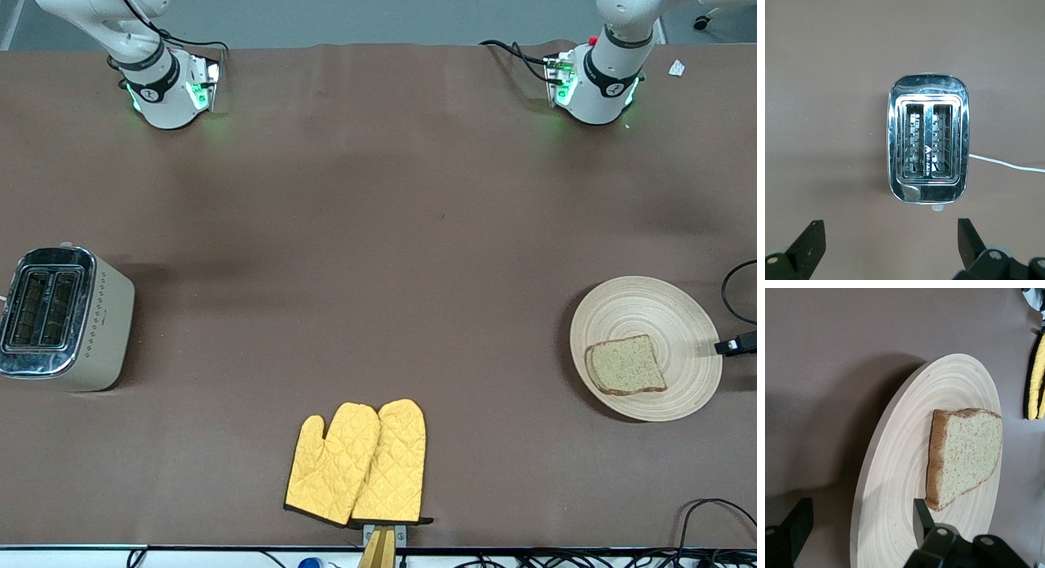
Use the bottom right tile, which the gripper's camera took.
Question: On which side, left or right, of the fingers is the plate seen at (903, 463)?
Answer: right

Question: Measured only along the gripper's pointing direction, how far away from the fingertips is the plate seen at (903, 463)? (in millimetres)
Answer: 62

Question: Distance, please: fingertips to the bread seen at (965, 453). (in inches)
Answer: 6.7

